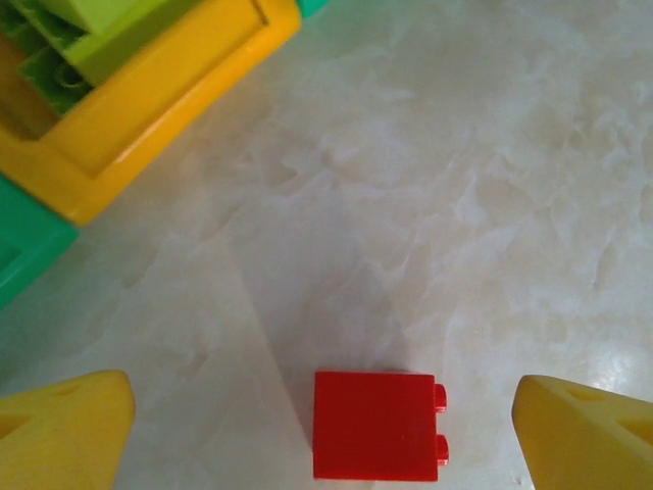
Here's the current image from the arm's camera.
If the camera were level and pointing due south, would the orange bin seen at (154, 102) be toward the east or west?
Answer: east
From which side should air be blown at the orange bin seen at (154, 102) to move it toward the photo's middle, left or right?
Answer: left
